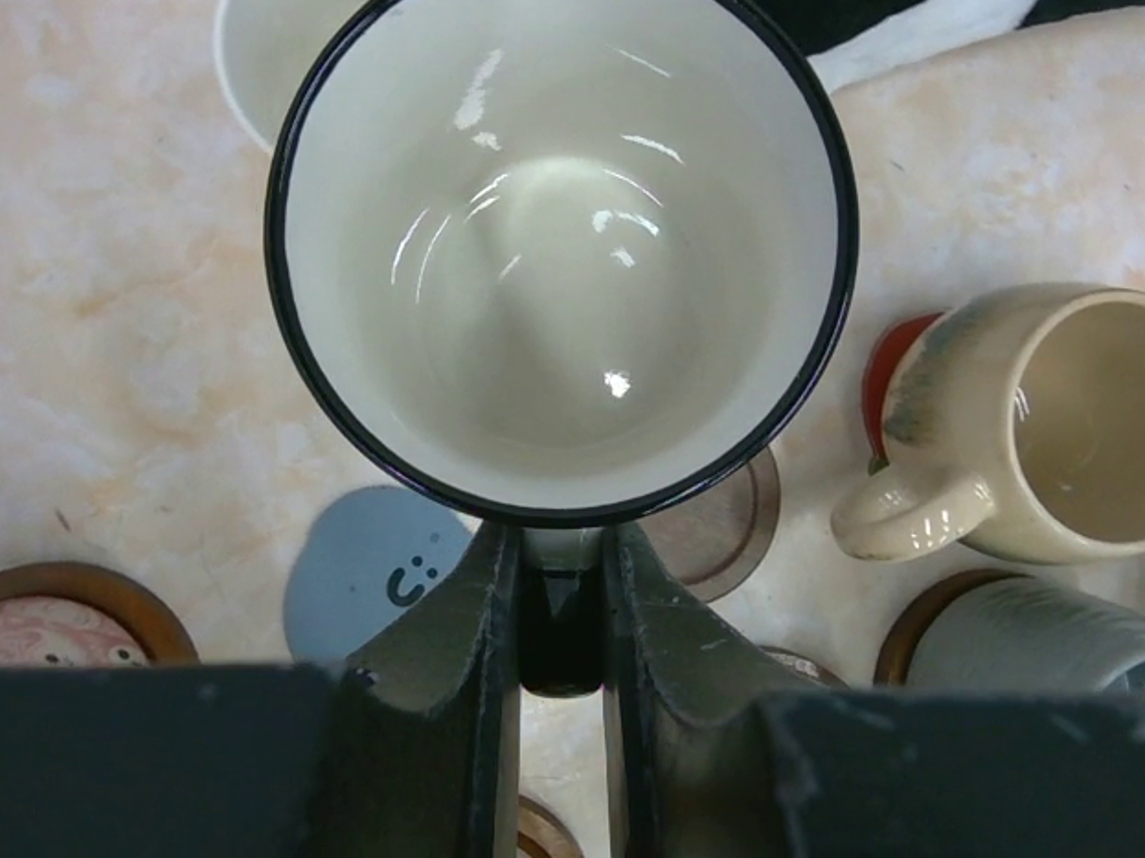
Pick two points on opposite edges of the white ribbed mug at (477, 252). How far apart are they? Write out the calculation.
Actual size ≈ 8.7 cm
Endpoints: (265, 252), (855, 252)
Apparent size = 855 − 265 = 590 px
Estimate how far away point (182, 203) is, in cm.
30.7
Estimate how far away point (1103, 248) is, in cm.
35.7
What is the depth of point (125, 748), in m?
0.03
